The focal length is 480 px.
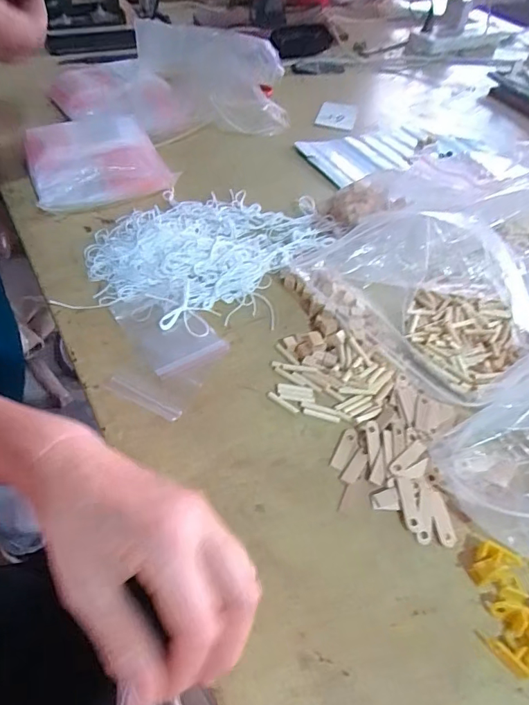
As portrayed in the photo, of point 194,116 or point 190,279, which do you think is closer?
point 190,279

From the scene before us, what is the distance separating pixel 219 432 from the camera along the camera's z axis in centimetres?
38.0

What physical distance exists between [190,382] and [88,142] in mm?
398

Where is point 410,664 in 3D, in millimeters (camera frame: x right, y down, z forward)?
(85, 186, 286)

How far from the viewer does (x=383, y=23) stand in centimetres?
125.5

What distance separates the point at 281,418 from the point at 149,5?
49.24 inches

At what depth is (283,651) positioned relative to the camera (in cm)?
28.3

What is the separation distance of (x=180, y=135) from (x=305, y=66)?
427 mm

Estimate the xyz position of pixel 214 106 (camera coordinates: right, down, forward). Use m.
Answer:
(-0.076, -0.362, 0.723)

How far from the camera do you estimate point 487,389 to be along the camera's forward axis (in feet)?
1.372

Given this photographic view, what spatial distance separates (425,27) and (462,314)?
93.5 cm

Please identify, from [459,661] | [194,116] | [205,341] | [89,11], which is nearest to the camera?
[459,661]

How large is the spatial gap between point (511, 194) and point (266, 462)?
14.65 inches

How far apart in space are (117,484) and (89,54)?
95.2 centimetres

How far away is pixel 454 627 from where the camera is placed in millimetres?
305

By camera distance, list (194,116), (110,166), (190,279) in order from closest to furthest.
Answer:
(190,279)
(110,166)
(194,116)

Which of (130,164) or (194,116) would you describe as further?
(194,116)

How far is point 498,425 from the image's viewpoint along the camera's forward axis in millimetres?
394

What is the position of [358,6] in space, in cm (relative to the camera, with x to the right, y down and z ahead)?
(24.5, -93.2, 137.8)

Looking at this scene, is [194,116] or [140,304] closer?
[140,304]

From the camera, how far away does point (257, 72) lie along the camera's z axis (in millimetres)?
786

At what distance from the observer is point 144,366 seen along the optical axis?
0.414 metres

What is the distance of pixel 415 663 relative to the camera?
0.944ft
